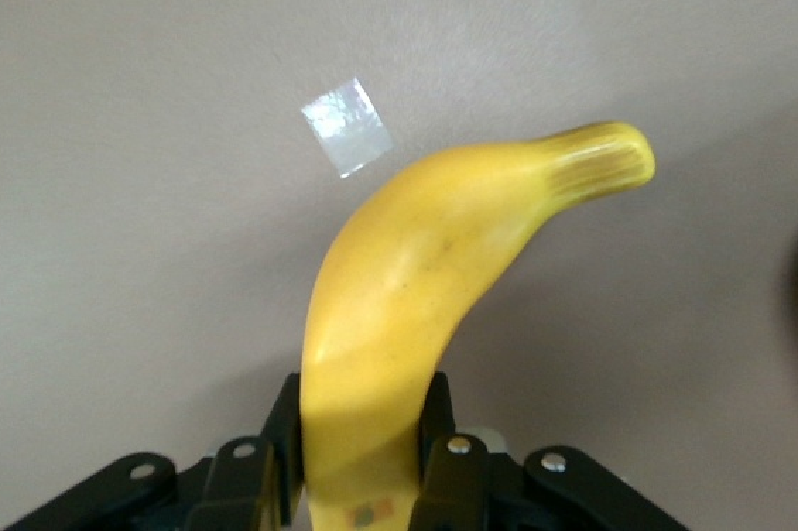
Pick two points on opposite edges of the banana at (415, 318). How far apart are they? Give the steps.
Actual span: about 10.7 cm
Edges: (305, 478), (540, 139)
Span in the image = sqrt((540 - 305)^2 + (478 - 139)^2) = 412 px
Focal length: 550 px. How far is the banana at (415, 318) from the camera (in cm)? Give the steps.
Depth = focal length * actual span / span in the image = 550 * 10.7 / 412 = 14.3 cm
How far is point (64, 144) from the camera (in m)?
0.21
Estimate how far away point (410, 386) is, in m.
0.13
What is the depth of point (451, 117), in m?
0.20
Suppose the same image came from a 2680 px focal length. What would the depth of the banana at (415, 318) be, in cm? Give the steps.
Depth = focal length * actual span / span in the image = 2680 * 10.7 / 412 = 69.6 cm
